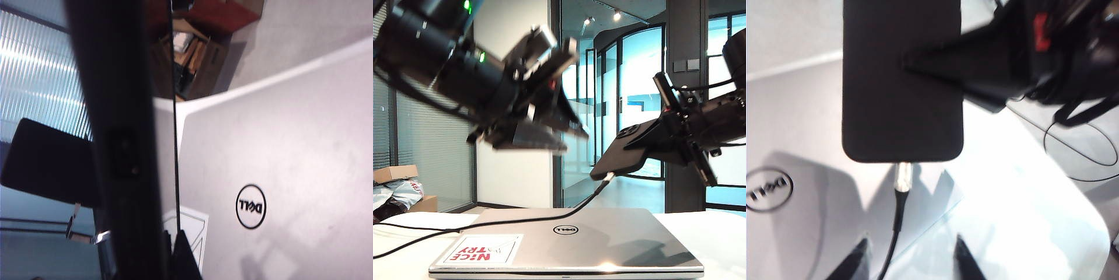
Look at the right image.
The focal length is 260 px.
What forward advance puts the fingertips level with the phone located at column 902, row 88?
3.8 in.
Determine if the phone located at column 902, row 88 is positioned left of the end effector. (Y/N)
Y.
